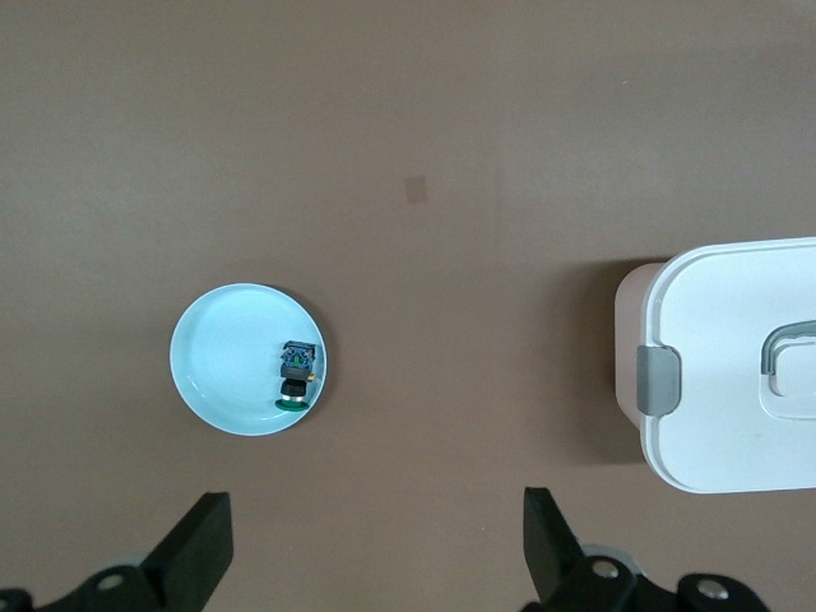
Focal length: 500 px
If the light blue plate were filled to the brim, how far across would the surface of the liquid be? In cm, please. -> 16.7
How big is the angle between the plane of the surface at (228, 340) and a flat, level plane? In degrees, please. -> 0
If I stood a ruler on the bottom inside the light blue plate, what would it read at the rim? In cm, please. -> 1.6
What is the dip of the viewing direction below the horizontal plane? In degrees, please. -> 83
